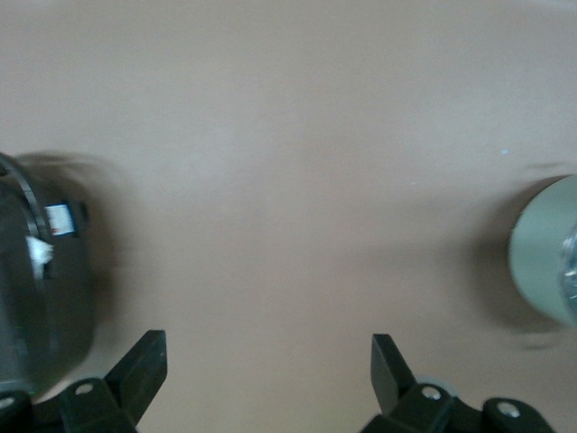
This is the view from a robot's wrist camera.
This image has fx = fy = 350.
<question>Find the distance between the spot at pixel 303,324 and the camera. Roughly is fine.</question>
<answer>0.63 m</answer>
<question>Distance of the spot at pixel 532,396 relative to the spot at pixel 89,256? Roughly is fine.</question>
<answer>0.84 m</answer>
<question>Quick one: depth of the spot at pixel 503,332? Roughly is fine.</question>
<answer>0.61 m</answer>
